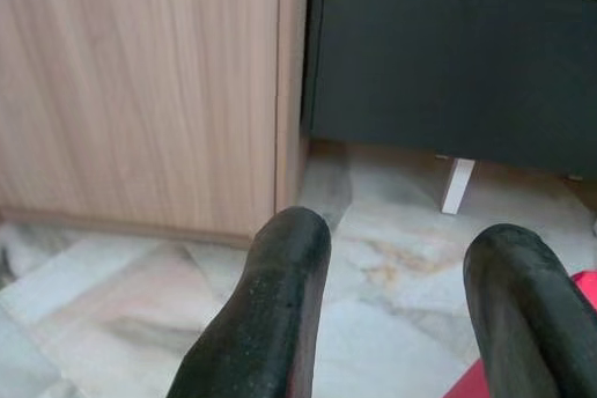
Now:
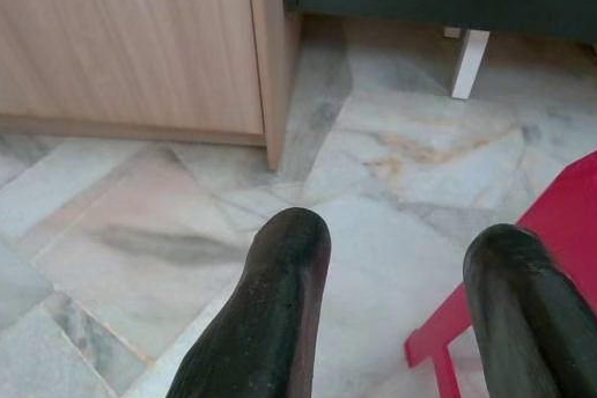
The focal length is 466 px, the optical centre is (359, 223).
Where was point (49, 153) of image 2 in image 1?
[71, 246]
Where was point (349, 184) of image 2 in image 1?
[348, 288]
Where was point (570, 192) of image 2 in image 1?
hidden
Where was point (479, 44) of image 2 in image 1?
[468, 164]
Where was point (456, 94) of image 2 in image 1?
[446, 209]
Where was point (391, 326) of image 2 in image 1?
out of view
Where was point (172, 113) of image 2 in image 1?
[193, 217]
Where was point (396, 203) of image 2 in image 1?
[390, 307]
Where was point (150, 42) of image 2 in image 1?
[185, 157]
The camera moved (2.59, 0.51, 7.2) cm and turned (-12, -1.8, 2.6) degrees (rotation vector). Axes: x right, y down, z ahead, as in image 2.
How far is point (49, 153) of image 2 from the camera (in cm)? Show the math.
In image 1: (71, 246)
Lens distortion: small
With the camera's turn undone = (71, 246) rotated by (12, 1.8, -2.6) degrees = (88, 161)
Parallax in x = 88 - 49 = 39 px
Pixels from centre = 88 - 359 = -271 px
Depth = (focal length · move right - pixels from centre · move ahead) / parallax = (466 · 2.59 - (-271) · 7.2) / 39 = (1206.94 - (-1951.2)) / 39 = 3158.14 / 39 = 81.0 cm
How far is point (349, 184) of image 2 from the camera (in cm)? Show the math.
In image 1: (348, 288)
Lens distortion: small
With the camera's turn undone = (348, 288) rotated by (12, 1.8, -2.6) degrees = (363, 190)
Parallax in x = 363 - 349 = 14 px
Pixels from centre = 363 - 359 = 4 px
Depth = (focal length · move right - pixels from centre · move ahead) / parallax = (466 · 2.59 - 4 · 7.2) / 14 = (1206.94 - 28.8) / 14 = 1178.14 / 14 = 84.2 cm
